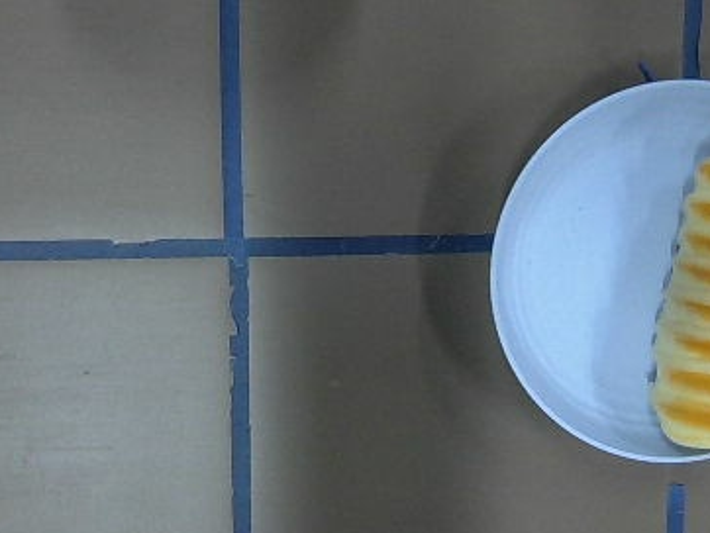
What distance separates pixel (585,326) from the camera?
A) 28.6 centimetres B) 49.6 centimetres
B
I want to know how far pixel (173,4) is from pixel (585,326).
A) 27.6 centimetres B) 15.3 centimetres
A
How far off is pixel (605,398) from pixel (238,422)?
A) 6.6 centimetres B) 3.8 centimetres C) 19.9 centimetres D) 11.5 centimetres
C
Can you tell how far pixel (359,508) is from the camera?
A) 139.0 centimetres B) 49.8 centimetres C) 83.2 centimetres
B
